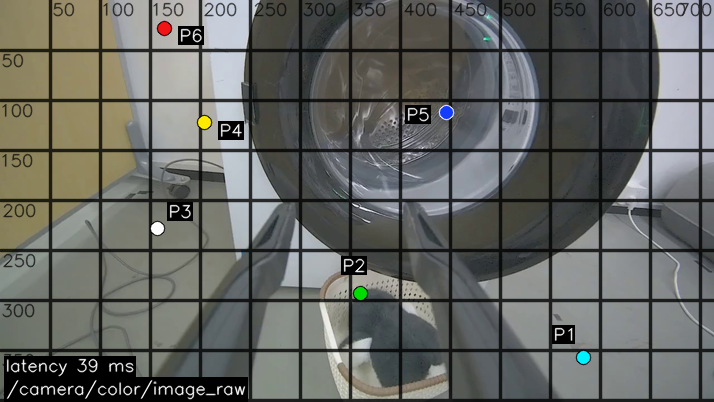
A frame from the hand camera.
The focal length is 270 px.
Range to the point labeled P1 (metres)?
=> Roughly 0.607 meters.
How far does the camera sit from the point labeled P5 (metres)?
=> It's roughly 0.487 meters from the lens.
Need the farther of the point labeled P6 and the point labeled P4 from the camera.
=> Looks like the point labeled P4.
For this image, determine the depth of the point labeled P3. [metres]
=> It's about 0.837 meters away.
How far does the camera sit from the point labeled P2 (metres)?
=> Somewhere near 0.595 meters.
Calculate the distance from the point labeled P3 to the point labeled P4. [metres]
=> They're about 0.398 meters apart.
